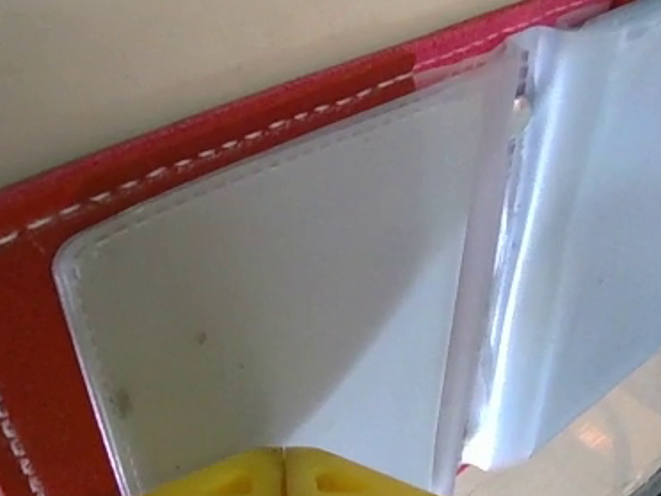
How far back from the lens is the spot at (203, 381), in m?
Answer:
I'd say 0.083m.
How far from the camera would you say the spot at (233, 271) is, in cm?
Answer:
I'd estimate 7.8cm.
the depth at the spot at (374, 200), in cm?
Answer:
That's 8.8cm.
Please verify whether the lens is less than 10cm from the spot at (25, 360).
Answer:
yes
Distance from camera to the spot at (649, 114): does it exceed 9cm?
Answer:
yes
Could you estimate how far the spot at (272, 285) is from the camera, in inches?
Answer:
Around 3.3in.
